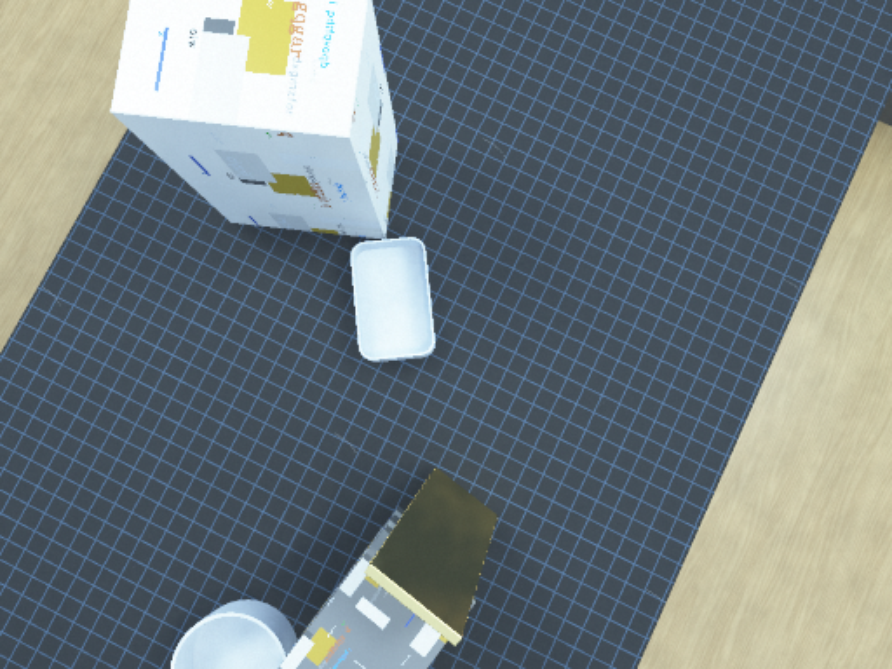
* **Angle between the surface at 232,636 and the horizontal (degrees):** 0 degrees
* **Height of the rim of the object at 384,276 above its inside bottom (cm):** 2.1 cm
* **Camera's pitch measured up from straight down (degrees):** 7 degrees
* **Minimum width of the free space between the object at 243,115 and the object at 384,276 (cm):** 0.6 cm
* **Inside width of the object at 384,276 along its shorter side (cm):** 5.5 cm
